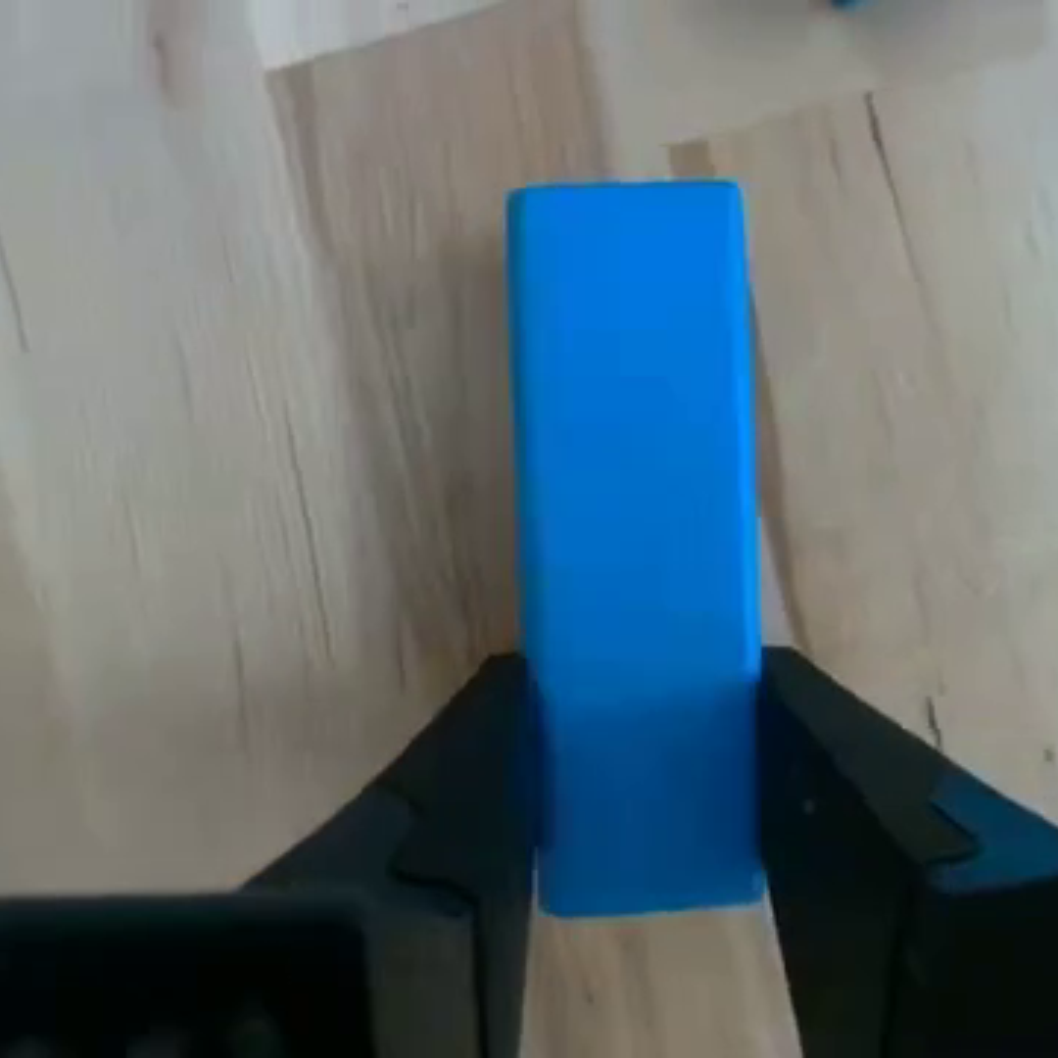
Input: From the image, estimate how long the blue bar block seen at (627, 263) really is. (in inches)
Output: 3in
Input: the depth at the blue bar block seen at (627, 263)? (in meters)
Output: 0.10m
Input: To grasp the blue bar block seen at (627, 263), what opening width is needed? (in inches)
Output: 1in
